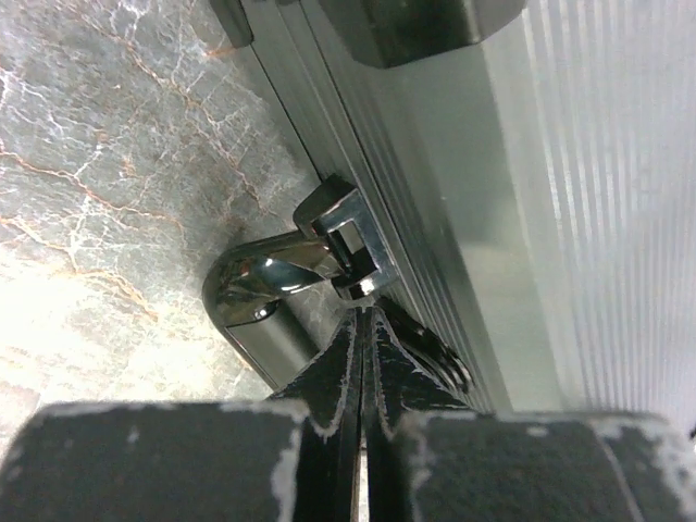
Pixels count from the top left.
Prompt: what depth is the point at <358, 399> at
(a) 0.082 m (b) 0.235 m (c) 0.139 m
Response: a

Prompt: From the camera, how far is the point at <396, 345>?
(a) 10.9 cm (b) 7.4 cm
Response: a

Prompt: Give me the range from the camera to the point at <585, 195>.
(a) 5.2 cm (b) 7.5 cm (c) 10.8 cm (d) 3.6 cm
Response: c

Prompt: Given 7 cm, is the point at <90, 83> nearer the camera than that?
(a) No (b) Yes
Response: a

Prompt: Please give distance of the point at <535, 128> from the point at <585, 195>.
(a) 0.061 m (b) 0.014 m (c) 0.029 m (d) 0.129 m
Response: c

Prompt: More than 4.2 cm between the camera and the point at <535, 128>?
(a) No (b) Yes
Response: b

